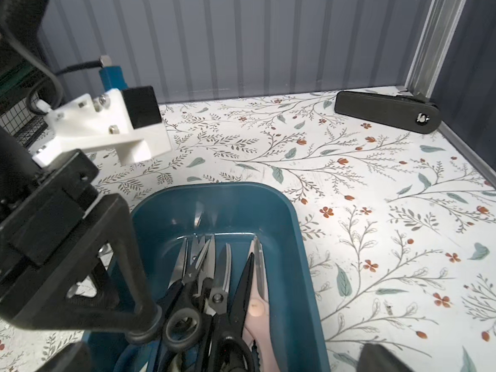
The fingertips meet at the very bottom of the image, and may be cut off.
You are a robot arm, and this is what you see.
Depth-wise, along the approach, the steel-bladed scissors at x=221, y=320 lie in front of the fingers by 10.8 centimeters.
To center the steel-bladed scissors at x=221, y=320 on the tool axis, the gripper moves 0.6 centimeters left and 10.6 centimeters down.
